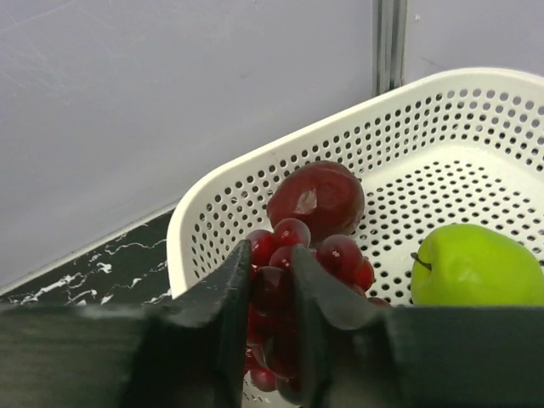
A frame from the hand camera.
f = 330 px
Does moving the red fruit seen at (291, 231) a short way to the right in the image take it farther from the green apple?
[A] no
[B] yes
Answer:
A
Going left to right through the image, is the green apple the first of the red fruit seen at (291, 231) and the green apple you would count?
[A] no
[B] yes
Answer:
A
